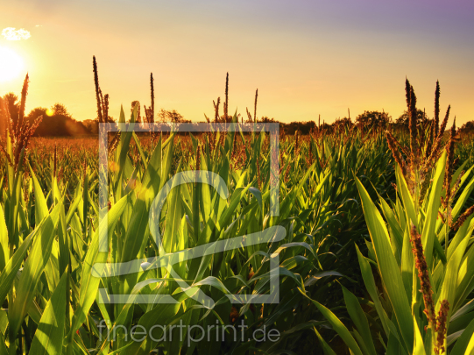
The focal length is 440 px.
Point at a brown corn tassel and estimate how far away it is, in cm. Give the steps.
Location: (423, 276)
Edge pixels: (413, 225), (434, 329)
Size in the image = sqrt((434 - 413)^2 + (329 - 225)^2) = 106 px
True size: about 17.1 cm
Depth = focal length * true size / size in the image = 440 * 17.1 / 106 = 71.0 cm
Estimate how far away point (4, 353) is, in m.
1.210
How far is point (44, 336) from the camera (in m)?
1.073
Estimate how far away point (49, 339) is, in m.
1.074
